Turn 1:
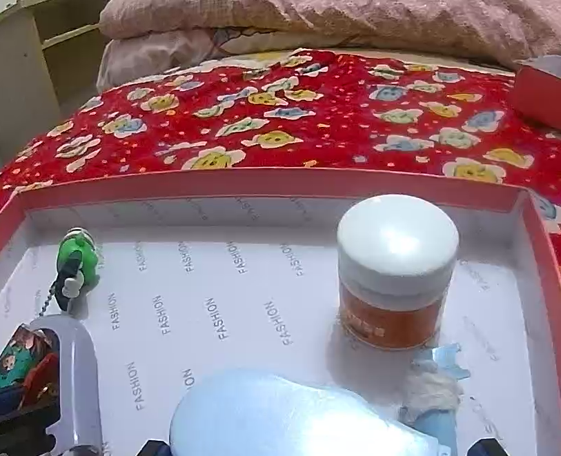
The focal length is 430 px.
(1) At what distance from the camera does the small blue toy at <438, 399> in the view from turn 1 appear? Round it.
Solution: 4 inches
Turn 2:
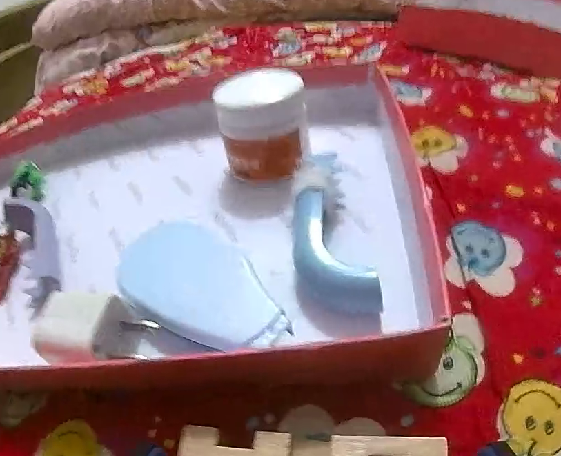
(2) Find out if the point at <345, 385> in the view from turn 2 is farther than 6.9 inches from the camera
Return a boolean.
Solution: false
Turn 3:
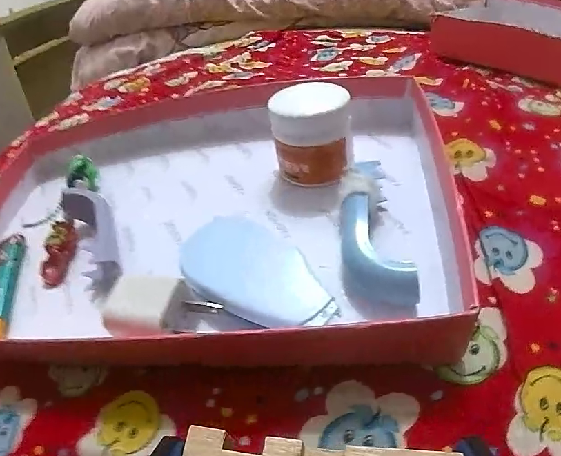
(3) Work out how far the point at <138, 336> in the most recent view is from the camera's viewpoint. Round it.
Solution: 5 inches
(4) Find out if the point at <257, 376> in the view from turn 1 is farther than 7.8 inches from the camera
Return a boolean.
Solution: false
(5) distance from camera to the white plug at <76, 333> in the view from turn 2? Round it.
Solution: 5 inches
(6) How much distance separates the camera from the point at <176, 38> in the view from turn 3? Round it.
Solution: 30 inches
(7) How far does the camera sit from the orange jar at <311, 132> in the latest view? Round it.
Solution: 8 inches
